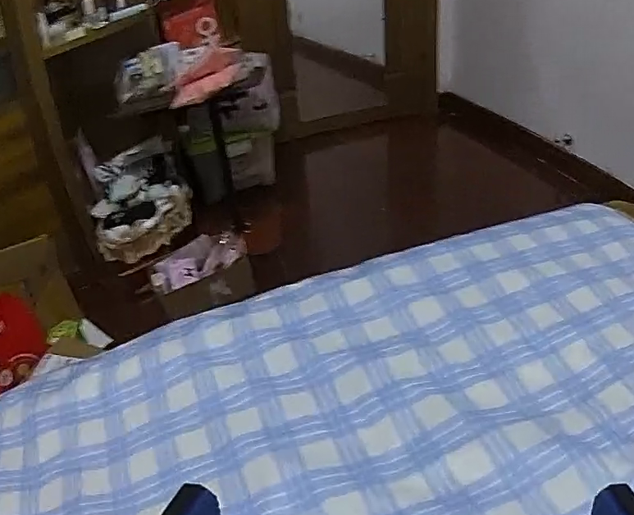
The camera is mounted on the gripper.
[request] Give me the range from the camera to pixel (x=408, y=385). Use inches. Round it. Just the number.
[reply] 16
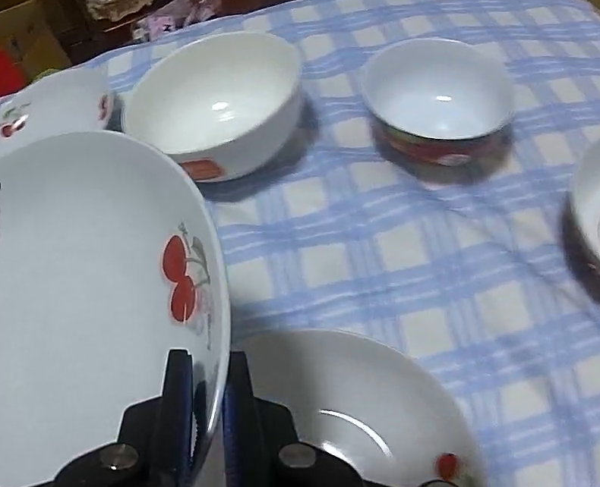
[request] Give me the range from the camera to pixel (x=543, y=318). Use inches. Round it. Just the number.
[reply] 10
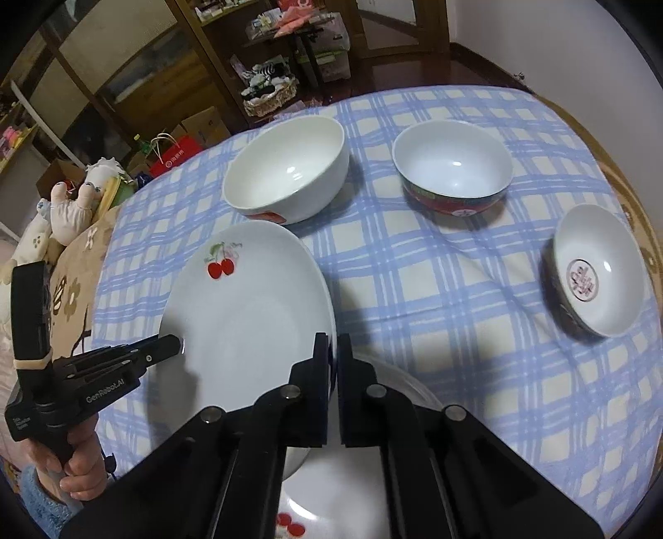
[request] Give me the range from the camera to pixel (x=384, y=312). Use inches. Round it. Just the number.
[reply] 8
